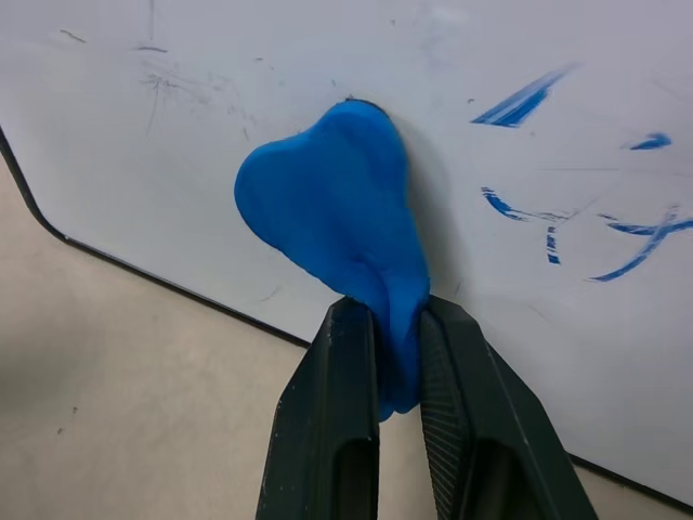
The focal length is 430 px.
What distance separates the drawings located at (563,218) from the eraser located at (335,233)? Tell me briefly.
From the drawings located at (563,218) to the eraser located at (335,233) it is 4.6 centimeters.
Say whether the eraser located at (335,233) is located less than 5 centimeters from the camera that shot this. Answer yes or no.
No.
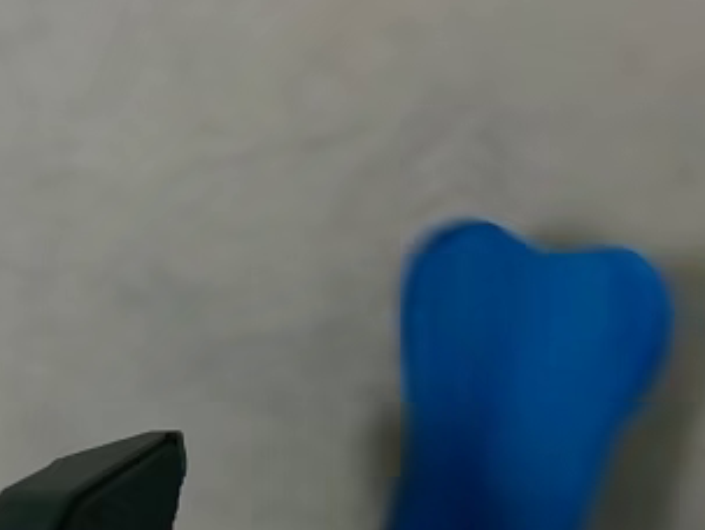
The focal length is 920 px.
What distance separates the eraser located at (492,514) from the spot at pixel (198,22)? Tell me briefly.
From the eraser located at (492,514) to the spot at pixel (198,22) it is 9.2 centimeters.
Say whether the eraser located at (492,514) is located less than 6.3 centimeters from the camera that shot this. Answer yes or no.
No.
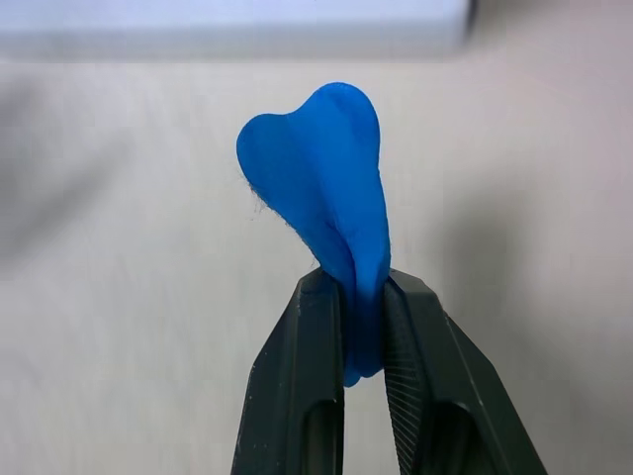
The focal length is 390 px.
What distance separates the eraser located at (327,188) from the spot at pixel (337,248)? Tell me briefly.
From the eraser located at (327,188) to the spot at pixel (337,248) it is 1.4 centimeters.
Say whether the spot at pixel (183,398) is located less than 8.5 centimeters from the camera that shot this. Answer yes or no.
No.
